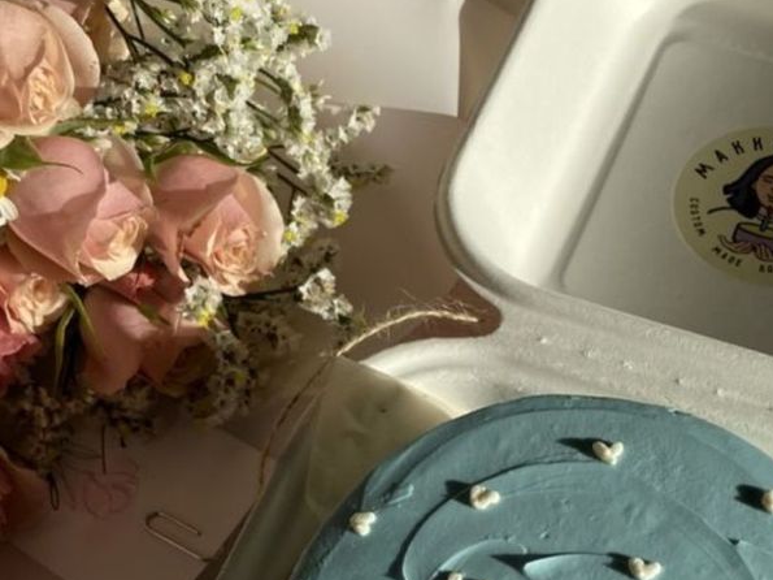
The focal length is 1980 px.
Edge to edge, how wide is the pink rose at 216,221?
Something like 0.029 m.
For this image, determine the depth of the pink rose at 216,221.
Depth: 0.377 m.
